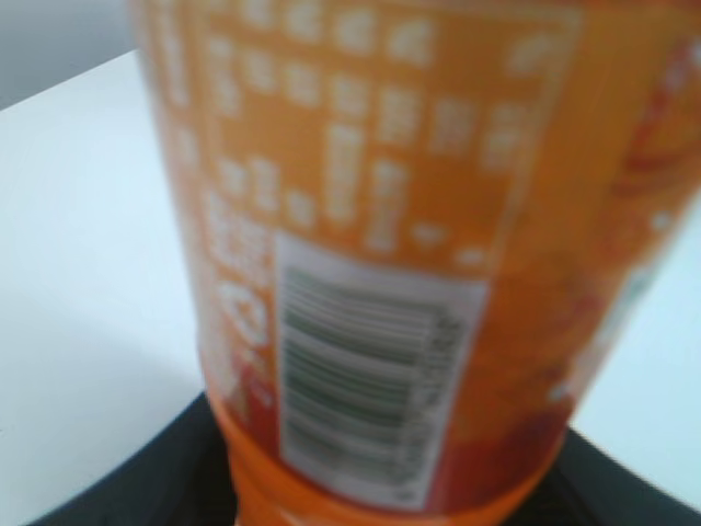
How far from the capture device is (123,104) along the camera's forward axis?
1.164 feet

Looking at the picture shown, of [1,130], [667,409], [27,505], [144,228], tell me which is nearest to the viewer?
[27,505]

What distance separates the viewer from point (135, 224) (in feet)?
0.87

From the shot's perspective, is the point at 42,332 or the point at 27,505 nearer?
the point at 27,505

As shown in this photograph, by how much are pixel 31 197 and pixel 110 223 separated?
0.153 feet

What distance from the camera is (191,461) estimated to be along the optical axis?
81 millimetres

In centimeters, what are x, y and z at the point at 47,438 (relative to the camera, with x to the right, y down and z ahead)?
(-10.0, 6.4, 18.0)

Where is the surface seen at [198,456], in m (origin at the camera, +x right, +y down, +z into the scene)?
(-0.023, 0.032, 0.081)

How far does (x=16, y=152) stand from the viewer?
0.30 metres

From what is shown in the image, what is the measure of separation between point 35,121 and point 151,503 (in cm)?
32.8

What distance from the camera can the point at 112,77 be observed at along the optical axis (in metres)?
0.38

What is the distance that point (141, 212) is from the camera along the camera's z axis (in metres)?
0.27

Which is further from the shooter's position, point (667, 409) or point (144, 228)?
point (144, 228)

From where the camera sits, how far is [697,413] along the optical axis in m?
0.20

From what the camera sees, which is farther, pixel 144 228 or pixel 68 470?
pixel 144 228

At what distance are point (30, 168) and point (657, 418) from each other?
31.8 centimetres

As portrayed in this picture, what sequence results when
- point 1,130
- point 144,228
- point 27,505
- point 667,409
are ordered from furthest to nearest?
point 1,130 → point 144,228 → point 667,409 → point 27,505

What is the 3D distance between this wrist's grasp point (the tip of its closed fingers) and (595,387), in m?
0.13

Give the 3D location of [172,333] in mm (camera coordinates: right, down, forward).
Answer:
(-71, 35, 216)

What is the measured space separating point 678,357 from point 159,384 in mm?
203

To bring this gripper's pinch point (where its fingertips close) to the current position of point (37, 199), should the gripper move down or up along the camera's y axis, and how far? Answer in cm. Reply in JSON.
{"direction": "up", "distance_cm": 5.8}

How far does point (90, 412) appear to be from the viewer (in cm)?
18.8

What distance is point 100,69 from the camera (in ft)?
1.28

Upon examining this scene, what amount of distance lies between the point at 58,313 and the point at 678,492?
0.23 meters

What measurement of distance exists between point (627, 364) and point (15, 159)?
32.0cm

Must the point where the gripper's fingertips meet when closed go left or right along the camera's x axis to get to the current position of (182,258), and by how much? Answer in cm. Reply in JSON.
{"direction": "left", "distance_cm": 8.0}

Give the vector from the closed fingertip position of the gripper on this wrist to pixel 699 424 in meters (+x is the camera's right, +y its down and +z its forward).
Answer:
(0.124, 0.030, 0.077)
